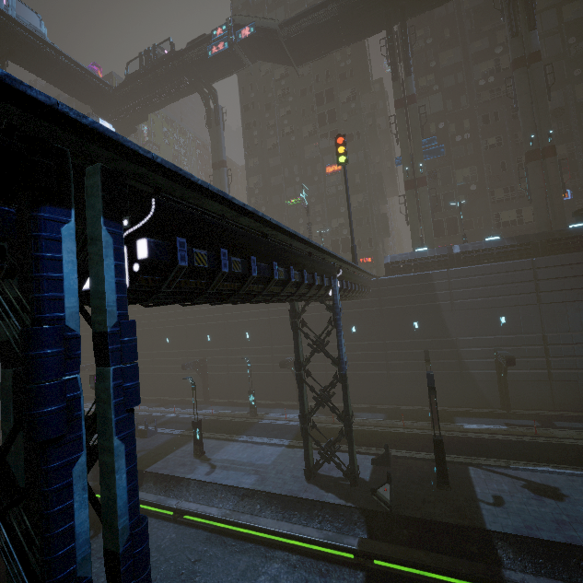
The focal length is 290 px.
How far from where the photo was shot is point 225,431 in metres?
24.9

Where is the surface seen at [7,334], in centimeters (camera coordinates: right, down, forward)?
(-356, 55, 371)

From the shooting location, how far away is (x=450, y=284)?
2566 centimetres

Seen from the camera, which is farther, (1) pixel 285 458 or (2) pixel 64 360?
(1) pixel 285 458

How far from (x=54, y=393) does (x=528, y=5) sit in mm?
43982

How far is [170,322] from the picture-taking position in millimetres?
38122

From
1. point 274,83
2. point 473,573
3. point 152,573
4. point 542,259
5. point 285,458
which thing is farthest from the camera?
point 274,83

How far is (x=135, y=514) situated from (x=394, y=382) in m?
26.5

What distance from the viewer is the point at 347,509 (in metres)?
14.2

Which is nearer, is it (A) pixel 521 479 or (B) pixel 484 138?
(A) pixel 521 479

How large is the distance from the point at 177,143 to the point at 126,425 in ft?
281

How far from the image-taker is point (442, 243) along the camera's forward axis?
1416 inches

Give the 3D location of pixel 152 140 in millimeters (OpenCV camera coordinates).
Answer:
(-31776, -34545, 67572)

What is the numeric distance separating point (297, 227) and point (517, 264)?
26.3 metres

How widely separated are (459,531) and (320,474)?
720cm

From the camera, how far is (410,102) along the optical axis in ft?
103

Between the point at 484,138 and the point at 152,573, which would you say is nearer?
the point at 152,573

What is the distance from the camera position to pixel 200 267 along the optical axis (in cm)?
641

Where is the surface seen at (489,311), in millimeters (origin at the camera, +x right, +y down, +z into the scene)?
(16572, 1700, 24600)

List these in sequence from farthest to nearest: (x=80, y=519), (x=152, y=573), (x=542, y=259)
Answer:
1. (x=542, y=259)
2. (x=152, y=573)
3. (x=80, y=519)

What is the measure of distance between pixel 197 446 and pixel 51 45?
45643 millimetres

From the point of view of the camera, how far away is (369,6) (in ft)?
94.0

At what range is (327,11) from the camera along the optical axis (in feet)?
95.4
